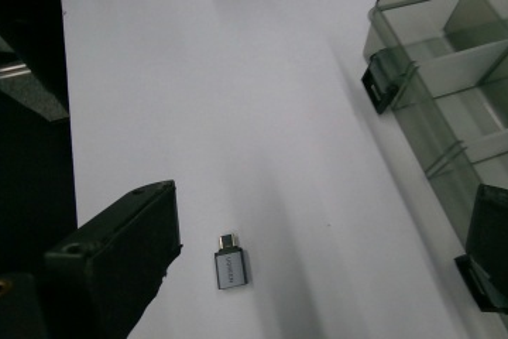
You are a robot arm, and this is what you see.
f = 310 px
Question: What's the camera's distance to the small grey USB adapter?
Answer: 15.3 cm

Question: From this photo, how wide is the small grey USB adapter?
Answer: 1.3 cm

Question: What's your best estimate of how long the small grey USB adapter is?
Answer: 2.6 cm

